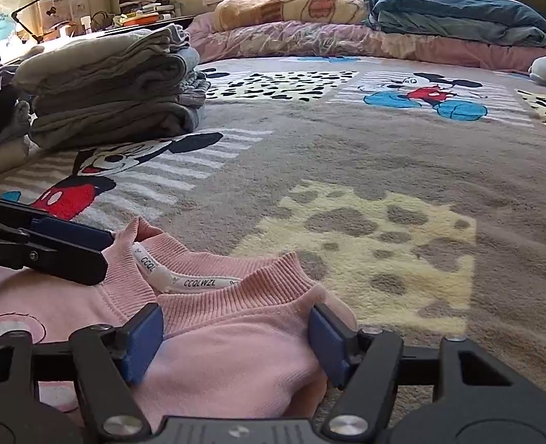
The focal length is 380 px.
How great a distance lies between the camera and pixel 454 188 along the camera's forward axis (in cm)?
27.4

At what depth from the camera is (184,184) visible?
12.45 inches

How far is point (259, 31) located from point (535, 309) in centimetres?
124.3

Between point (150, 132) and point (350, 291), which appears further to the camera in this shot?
point (150, 132)

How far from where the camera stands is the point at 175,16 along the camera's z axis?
1723 millimetres

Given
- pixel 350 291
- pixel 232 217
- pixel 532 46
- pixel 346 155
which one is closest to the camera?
pixel 350 291

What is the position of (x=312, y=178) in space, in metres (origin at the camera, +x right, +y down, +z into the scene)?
(0.032, -0.035, 0.309)

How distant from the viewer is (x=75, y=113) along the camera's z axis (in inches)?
17.95

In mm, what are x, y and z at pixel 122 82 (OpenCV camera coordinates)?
(-193, -184, 451)

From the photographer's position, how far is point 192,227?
25.7 centimetres

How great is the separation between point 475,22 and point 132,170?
3.370 ft

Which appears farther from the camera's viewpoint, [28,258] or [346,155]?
[346,155]

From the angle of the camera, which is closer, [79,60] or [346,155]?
[346,155]

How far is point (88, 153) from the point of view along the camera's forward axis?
44.4 centimetres

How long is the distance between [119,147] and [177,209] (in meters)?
0.224

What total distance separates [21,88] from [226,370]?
0.514 meters

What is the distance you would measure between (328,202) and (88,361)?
0.726 feet

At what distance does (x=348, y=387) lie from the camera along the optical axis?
0.230 ft

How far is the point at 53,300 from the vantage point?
0.496 feet

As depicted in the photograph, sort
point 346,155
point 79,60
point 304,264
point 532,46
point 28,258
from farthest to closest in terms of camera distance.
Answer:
1. point 532,46
2. point 79,60
3. point 346,155
4. point 304,264
5. point 28,258

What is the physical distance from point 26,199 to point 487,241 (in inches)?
15.81

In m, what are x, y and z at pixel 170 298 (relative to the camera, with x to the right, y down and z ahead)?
(-0.041, 0.031, 0.148)

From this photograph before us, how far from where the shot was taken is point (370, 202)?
26.7 centimetres
